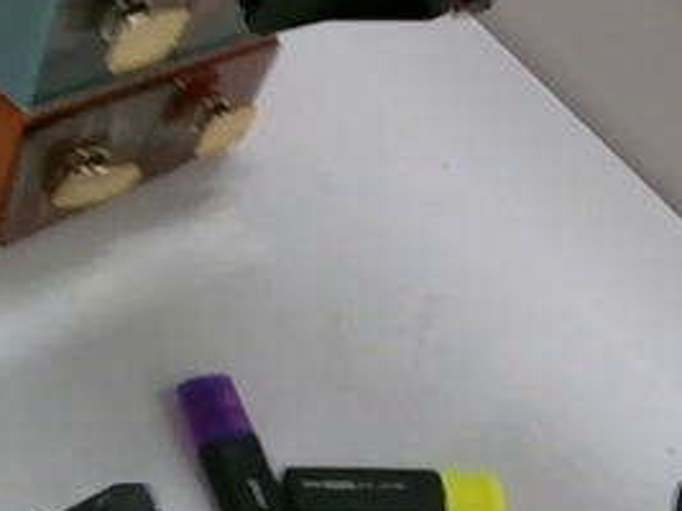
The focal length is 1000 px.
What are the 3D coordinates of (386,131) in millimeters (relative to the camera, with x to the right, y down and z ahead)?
(30, -76, 642)

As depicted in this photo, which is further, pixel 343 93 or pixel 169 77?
pixel 343 93

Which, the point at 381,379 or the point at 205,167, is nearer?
the point at 381,379

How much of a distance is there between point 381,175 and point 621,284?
17.6 centimetres

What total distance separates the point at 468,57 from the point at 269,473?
437mm

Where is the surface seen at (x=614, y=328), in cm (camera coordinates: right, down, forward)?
(17.0, 4.5, 61.0)

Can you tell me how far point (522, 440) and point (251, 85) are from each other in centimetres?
22.6

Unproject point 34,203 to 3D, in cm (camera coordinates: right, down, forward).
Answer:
(-12.7, -2.0, 44.0)

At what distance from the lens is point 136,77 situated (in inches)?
17.22

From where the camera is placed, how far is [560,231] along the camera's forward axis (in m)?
0.657

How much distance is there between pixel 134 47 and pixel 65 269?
111 mm

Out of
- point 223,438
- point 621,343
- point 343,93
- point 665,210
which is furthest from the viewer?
point 665,210

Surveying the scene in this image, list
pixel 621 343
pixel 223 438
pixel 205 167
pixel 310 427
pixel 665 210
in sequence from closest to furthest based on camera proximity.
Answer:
pixel 223 438, pixel 310 427, pixel 205 167, pixel 621 343, pixel 665 210

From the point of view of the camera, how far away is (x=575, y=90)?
77.5cm

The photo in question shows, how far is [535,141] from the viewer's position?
28.34 inches

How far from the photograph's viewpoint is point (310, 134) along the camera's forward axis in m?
0.605

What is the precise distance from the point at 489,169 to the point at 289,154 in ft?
0.496

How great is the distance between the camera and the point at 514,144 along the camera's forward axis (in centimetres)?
70.4

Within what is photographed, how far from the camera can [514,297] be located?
1.919 feet

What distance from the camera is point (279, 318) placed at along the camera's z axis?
49.1 centimetres

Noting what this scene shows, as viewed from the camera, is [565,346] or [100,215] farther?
[565,346]

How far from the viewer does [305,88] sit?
2.084 ft

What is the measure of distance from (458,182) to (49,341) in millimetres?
300
